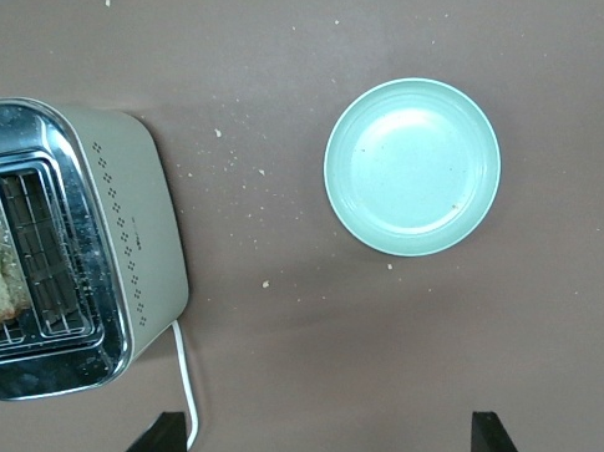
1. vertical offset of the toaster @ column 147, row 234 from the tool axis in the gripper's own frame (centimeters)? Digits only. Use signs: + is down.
-3.9
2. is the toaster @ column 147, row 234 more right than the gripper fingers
No
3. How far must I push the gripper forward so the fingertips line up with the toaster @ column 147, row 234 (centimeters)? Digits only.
31.3
